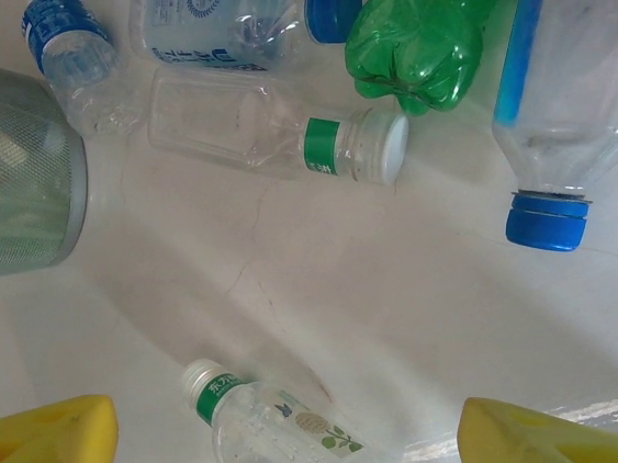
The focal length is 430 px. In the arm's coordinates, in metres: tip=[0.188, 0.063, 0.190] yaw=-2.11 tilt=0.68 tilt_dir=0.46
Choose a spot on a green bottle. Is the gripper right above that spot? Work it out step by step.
Green bottle: at (412, 49)
Spot straight below the gripper: (467, 291)
Gap right in the image ≈ -0.015 m
Gap up in the image ≈ 0.113 m
Image right, in the arm's axes = (cos(yaw), sin(yaw)) = (cos(-2.11), sin(-2.11)) = (-0.513, -0.858)
Image up, in the arm's axes = (-sin(yaw), cos(yaw)) = (0.858, -0.513)
Move = gap right × image right + gap up × image up = -0.015 × (-0.513, -0.858) + 0.113 × (0.858, -0.513) = (0.105, -0.045) m
Target = tip + move = (0.188, 0.063) + (0.105, -0.045) = (0.293, 0.018) m
Length of the move = √(0.105² + (-0.045)²) = 0.114 m
Lined up (within 0.02 m)? 0.114 ≥ 0.02, so no
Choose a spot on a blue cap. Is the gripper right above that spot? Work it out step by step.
Blue cap: at (549, 222)
Spot straight below the gripper: (467, 291)
Gap right in the image ≈ 0.039 m
Gap up in the image ≈ 0.041 m
Image right, in the arm's axes = (cos(yaw), sin(yaw)) = (cos(-2.11), sin(-2.11)) = (-0.513, -0.858)
Image up, in the arm's axes = (-sin(yaw), cos(yaw)) = (0.858, -0.513)
Move = gap right × image right + gap up × image up = 0.039 × (-0.513, -0.858) + 0.041 × (0.858, -0.513) = (0.015, -0.054) m
Target = tip + move = (0.188, 0.063) + (0.015, -0.054) = (0.203, 0.009) m
Length of the move = √(0.015² + (-0.054)²) = 0.056 m
Lined up (within 0.02 m)? 0.056 ≥ 0.02, so no
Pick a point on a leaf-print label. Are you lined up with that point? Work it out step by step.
Leaf-print label: at (329, 433)
Spot straight below the gripper: (467, 291)
Gap right in the image ≈ -0.063 m
Gap up in the image ≈ -0.086 m
Image right, in the arm's axes = (cos(yaw), sin(yaw)) = (cos(-2.11), sin(-2.11)) = (-0.513, -0.858)
Image up, in the arm's axes = (-sin(yaw), cos(yaw)) = (0.858, -0.513)
Move = gap right × image right + gap up × image up = -0.063 × (-0.513, -0.858) + (-0.086) × (0.858, -0.513) = (-0.041, 0.098) m
Target = tip + move = (0.188, 0.063) + (-0.041, 0.098) = (0.147, 0.161) m
Length of the move = √((-0.041)² + 0.098²) = 0.106 m
Lined up (within 0.02 m)? 0.106 ≥ 0.02, so no
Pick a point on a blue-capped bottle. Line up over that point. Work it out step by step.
Blue-capped bottle: at (94, 90)
Spot straight below the gripper: (467, 291)
Gap right in the image ≈ -0.285 m
Gap up in the image ≈ 0.142 m
Image right, in the arm's axes = (cos(yaw), sin(yaw)) = (cos(-2.11), sin(-2.11)) = (-0.513, -0.858)
Image up, in the arm's axes = (-sin(yaw), cos(yaw)) = (0.858, -0.513)
Move = gap right × image right + gap up × image up = -0.285 × (-0.513, -0.858) + 0.142 × (0.858, -0.513) = (0.268, 0.172) m
Target = tip + move = (0.188, 0.063) + (0.268, 0.172) = (0.456, 0.235) m
Length of the move = √(0.268² + 0.172²) = 0.318 m
Lined up to begin with (within 0.02 m)? 0.318 ≥ 0.02, so no
